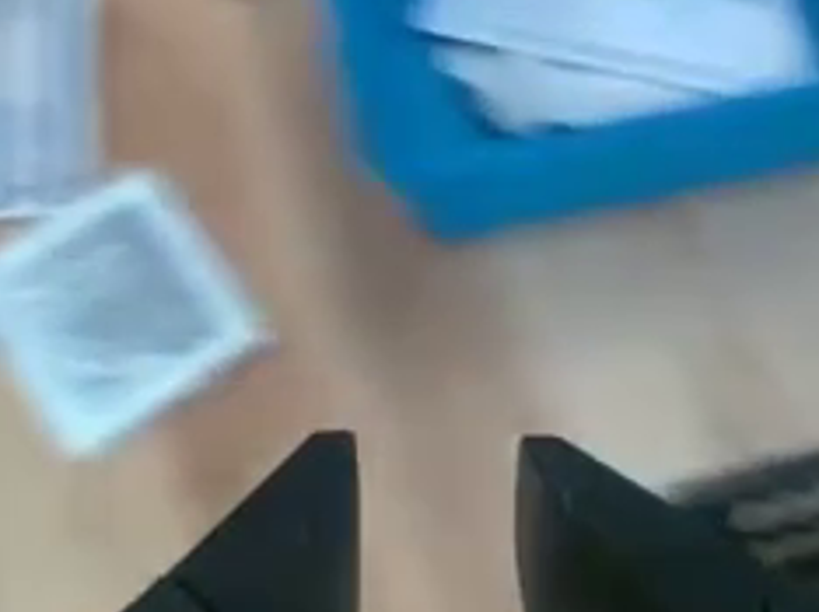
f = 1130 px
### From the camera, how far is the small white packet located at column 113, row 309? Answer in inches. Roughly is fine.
11

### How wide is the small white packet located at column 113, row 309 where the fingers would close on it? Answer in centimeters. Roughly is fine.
5

